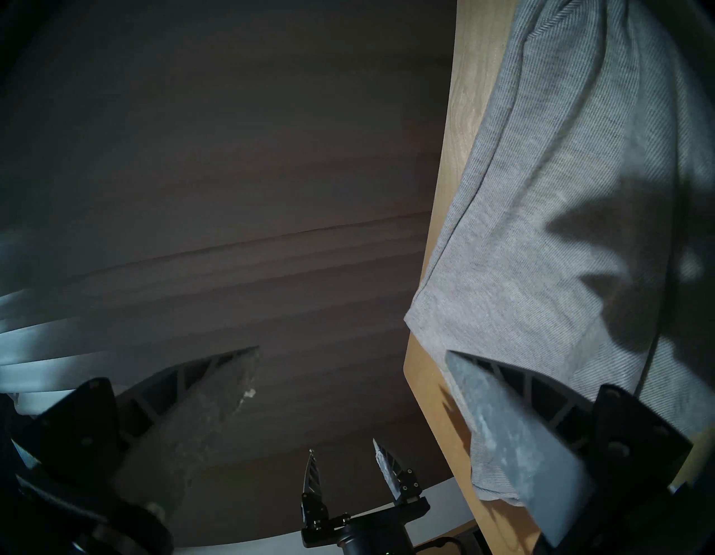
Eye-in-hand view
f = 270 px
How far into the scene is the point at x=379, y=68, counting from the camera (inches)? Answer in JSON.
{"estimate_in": 24.5}
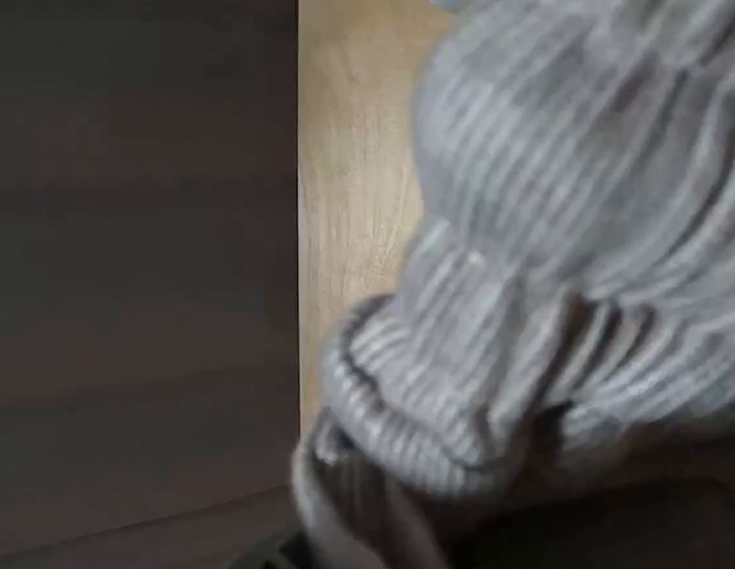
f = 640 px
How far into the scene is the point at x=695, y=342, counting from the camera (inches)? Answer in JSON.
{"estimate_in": 3.5}
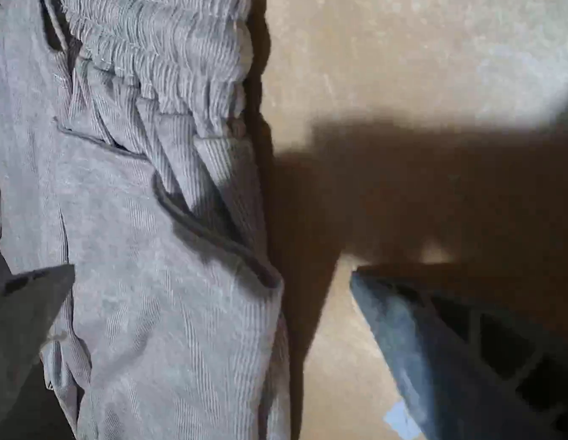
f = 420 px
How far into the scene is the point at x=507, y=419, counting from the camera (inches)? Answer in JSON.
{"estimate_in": 2.5}
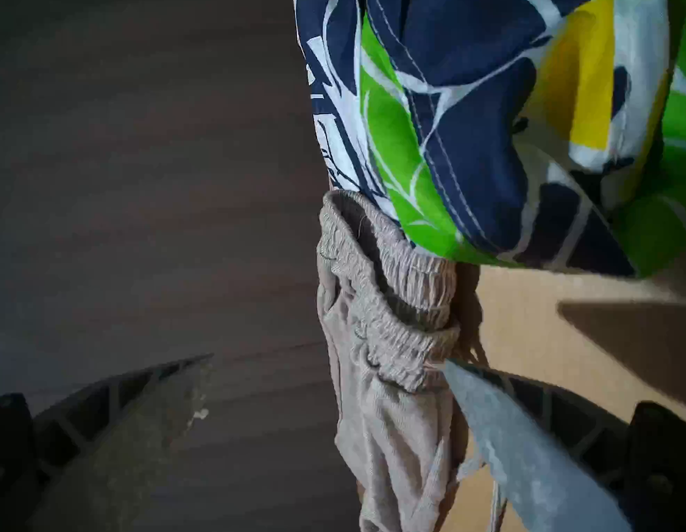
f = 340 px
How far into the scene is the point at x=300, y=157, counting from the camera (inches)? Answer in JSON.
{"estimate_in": 35.4}
